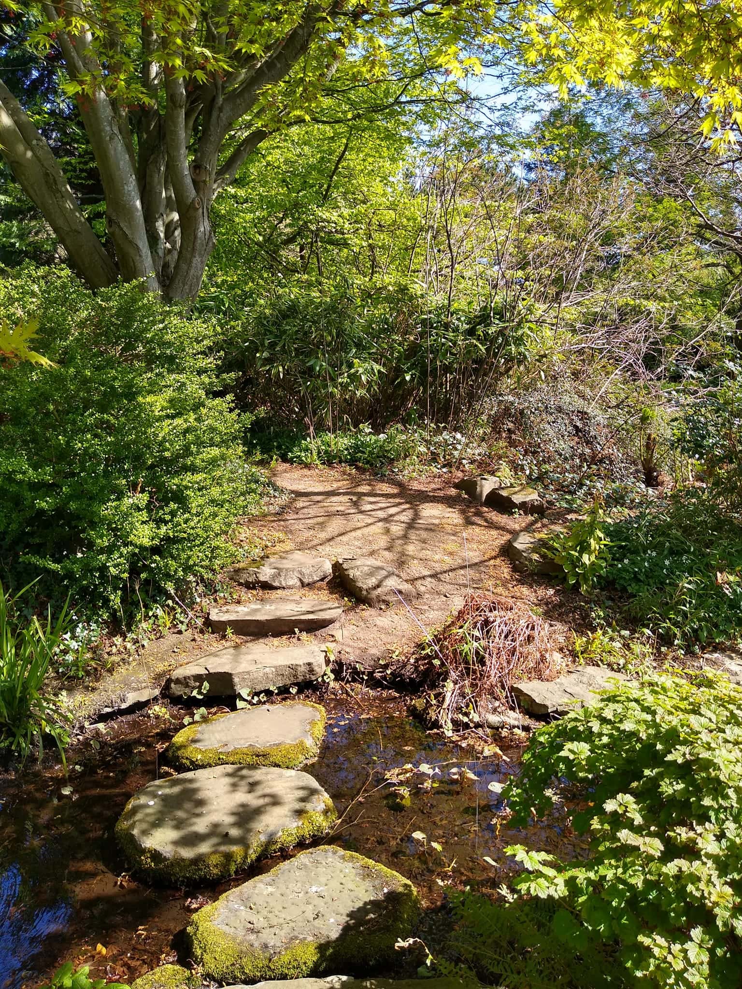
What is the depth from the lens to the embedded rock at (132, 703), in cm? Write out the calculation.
Edge pixels: (99, 710), (158, 696)
Actual size across the line of sight ≈ 35.4 cm
Size in pixels = √((158 − 99)² + (710 − 696)²) = 61 px
Focal length ≈ 700 px
Distance = focal length × actual size ÷ size in pixels = 700 × 35.4 ÷ 61 = 406.2 cm
